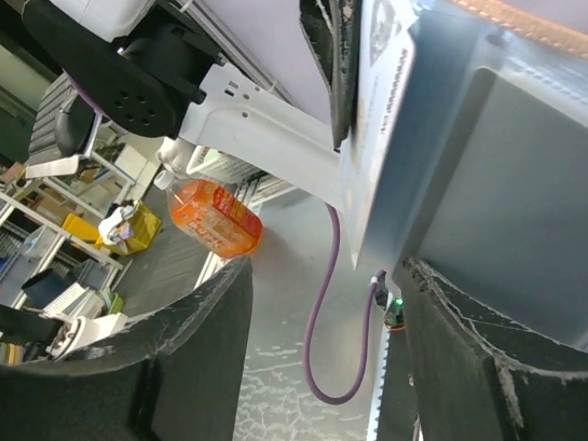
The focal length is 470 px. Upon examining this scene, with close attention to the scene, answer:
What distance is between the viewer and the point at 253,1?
669mm

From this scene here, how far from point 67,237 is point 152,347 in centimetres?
394.1

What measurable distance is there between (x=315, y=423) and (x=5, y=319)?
0.68 meters

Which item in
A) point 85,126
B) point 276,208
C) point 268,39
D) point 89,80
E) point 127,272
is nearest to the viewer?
point 89,80

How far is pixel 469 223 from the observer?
0.12 m

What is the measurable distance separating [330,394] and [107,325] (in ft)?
1.98

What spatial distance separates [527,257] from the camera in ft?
0.39

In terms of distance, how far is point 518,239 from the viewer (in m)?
0.12

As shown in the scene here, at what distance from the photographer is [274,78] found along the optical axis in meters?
0.76

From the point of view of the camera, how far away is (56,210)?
411.1cm

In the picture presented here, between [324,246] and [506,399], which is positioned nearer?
[506,399]

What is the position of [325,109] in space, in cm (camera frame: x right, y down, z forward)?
(5.4, -18.6, 77.4)

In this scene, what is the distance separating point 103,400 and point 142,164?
194.01 inches

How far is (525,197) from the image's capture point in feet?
0.36

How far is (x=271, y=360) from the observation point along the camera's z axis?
64.3 centimetres

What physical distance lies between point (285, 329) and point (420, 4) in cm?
59.4

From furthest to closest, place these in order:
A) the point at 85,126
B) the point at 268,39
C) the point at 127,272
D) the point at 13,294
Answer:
the point at 127,272 → the point at 13,294 → the point at 268,39 → the point at 85,126

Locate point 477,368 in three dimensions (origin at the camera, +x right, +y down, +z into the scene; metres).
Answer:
(0.028, 0.022, 0.068)

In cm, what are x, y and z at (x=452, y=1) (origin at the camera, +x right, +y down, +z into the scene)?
(3.6, -4.9, 10.0)

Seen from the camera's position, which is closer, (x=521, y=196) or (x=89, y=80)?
(x=521, y=196)

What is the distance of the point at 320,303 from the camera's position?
63.9 cm

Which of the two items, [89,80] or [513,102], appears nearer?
[513,102]

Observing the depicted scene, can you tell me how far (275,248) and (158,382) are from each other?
73.9 cm
